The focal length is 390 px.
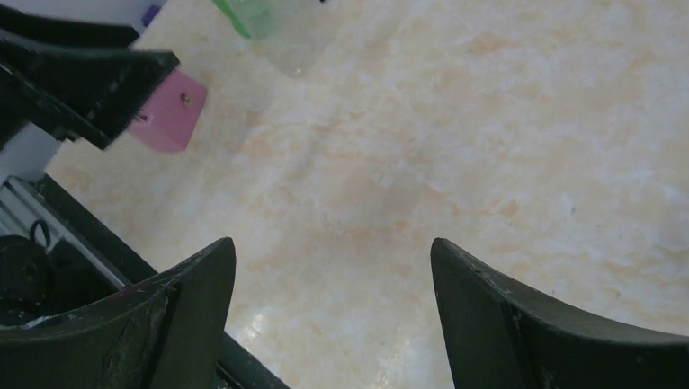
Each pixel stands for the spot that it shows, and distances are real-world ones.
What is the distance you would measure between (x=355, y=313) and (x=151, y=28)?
2.008ft

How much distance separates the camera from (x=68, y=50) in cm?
23.8

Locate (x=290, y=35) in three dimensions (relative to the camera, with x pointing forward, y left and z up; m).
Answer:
(0.571, 0.081, 0.236)

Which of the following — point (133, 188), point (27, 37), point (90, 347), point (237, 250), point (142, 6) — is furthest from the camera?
point (142, 6)

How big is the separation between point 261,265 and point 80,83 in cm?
27.8

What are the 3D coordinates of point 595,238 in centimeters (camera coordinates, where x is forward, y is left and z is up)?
(36.5, -23.8, -4.2)

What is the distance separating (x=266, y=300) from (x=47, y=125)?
278 mm

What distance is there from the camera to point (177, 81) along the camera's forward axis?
53.7 centimetres

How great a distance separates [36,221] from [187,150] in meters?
0.29

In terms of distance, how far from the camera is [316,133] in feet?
1.65

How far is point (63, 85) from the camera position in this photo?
0.24 m

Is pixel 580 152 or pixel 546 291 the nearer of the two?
pixel 546 291

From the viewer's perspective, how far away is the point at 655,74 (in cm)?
39.5

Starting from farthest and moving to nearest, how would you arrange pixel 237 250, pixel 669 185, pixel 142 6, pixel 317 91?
pixel 142 6 → pixel 317 91 → pixel 237 250 → pixel 669 185

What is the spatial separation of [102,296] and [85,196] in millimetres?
178

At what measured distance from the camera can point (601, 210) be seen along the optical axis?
0.37 meters

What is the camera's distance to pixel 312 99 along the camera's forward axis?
52.1 centimetres

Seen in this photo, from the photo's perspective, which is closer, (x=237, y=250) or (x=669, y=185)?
(x=669, y=185)

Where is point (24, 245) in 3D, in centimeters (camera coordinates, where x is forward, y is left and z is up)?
(43.9, 36.6, -5.9)

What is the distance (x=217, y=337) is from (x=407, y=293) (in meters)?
0.30

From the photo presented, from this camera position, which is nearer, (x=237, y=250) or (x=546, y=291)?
(x=546, y=291)

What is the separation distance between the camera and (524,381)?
0.07 metres

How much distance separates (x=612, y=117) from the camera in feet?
1.29
